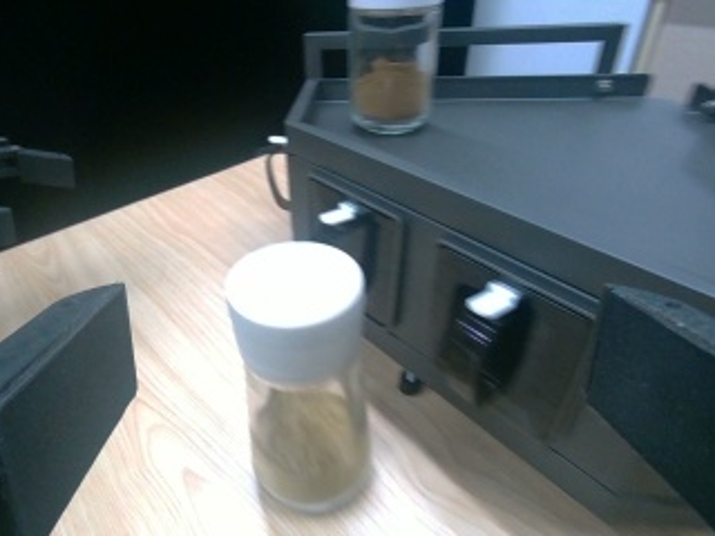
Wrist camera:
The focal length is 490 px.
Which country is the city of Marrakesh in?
Morocco
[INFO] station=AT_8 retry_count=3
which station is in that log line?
AT_8
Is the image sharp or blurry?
somewhat blurry
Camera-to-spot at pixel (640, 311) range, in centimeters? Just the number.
8
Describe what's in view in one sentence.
Dark gripper jaws frame a white-capped jar of tan powder on a wood-grain surface, beside a dark grey unit with knobs and another jar of brown powder on top.
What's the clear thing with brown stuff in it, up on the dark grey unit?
a glass jar of brown powder
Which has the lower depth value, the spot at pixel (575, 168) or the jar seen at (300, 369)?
jar seen at (300, 369)
